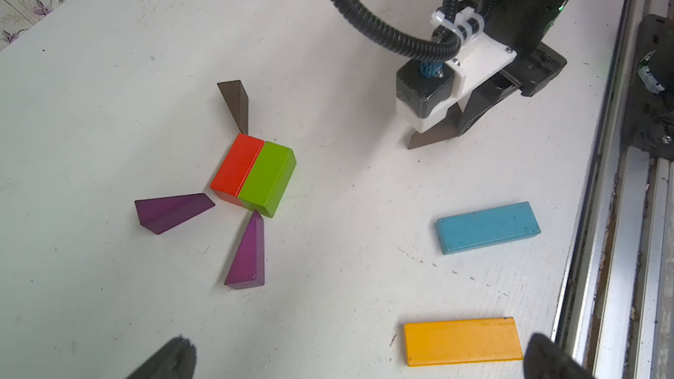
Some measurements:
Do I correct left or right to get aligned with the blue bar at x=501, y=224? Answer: Horizontally, the blue bar at x=501, y=224 is offset from the gripper to the right.
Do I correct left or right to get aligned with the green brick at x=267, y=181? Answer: Horizontally, the green brick at x=267, y=181 is offset from the gripper to the left.
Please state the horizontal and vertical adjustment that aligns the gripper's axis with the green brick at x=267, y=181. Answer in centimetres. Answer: In the gripper frame, pointing the fingers straight at the green brick at x=267, y=181 calls for a shift of 8.6 centimetres to the left and 6.7 centimetres down.
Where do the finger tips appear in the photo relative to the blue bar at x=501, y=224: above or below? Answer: In the photo, the finger tips are below the blue bar at x=501, y=224.
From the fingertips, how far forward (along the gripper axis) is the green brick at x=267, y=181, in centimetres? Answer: The gripper's remaining advance to be level with the green brick at x=267, y=181 is 21.0 centimetres.
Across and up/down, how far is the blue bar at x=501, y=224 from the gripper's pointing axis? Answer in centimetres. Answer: The in-plane displacement from the gripper axis to the blue bar at x=501, y=224 amounts to 13.2 centimetres to the right and 9.9 centimetres down.
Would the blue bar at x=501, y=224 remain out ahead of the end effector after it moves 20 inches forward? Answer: no
